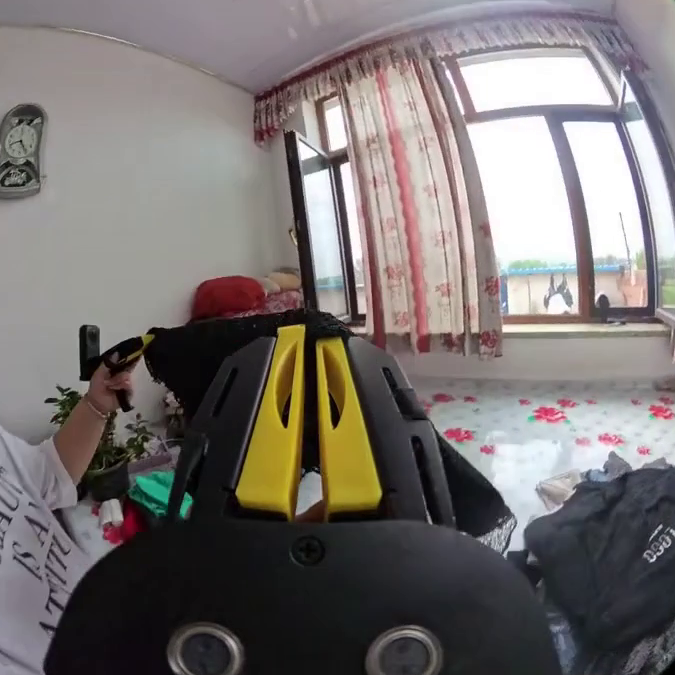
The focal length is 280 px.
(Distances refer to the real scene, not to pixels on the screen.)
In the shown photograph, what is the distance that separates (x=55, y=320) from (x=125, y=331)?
42.5 centimetres

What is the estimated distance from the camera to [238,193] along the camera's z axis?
6.719 ft

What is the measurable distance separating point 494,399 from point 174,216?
2430 mm

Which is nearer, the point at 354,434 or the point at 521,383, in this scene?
the point at 354,434

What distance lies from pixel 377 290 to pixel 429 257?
1.493 feet

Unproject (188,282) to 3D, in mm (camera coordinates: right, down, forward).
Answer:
(-1006, -378, 1705)

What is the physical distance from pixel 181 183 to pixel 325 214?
116.8 centimetres

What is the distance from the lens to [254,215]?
220.7 centimetres

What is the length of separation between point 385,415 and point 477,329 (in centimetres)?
194.5

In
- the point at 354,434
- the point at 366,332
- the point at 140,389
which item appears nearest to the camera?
the point at 354,434

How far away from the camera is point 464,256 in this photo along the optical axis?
1.740 meters

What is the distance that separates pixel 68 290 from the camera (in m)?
1.041

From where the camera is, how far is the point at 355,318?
246.1 centimetres

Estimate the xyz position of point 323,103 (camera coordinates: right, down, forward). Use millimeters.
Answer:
(-56, -2199, 2109)

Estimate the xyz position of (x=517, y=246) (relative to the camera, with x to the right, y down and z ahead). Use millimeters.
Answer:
(1271, -617, 1702)

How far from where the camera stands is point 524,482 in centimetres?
91.3

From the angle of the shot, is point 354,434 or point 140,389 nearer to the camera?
point 354,434

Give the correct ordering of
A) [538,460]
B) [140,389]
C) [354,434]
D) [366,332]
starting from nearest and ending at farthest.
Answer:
[354,434] < [538,460] < [140,389] < [366,332]

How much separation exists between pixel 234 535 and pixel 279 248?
2618mm

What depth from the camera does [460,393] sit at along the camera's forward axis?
70.83 inches

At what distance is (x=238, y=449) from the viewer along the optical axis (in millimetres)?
67

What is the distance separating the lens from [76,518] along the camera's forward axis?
0.716m

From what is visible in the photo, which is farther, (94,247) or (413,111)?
(413,111)
